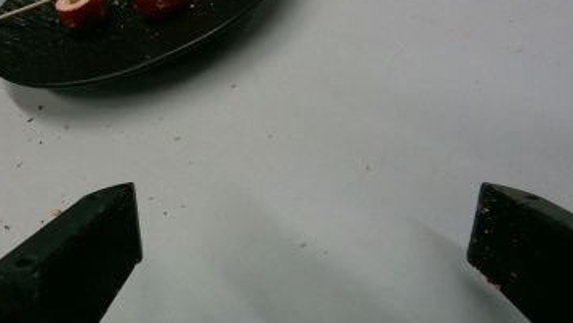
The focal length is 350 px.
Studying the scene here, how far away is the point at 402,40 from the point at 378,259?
4.36 inches

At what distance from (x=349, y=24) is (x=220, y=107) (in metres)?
0.08

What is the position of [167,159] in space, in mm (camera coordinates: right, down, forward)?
(-53, -1, 153)

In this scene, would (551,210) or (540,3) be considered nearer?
(551,210)

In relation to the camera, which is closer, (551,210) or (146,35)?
(551,210)

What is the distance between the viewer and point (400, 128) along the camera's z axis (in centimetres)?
13.9

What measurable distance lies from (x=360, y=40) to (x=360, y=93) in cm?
3.7

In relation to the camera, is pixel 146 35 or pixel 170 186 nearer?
pixel 170 186

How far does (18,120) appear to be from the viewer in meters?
0.19

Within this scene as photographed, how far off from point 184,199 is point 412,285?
8.8cm

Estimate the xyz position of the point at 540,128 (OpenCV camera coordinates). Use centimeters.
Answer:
(9.0, -1.2, 12.7)

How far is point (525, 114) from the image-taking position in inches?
5.21

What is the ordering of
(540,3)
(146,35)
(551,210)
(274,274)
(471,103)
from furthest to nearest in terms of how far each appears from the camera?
(146,35) → (540,3) → (471,103) → (274,274) → (551,210)

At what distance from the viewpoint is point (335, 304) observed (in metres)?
0.10

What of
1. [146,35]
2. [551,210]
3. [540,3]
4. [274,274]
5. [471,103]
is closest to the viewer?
[551,210]

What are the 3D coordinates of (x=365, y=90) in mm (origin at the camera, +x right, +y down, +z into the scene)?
(35, -31, 155)

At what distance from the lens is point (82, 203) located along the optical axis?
74mm

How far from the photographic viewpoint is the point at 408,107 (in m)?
0.14

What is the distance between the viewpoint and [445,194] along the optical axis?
119mm

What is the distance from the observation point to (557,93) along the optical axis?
0.443 ft

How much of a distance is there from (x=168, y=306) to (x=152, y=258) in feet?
0.07

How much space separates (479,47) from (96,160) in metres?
0.18

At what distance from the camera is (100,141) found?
168 millimetres
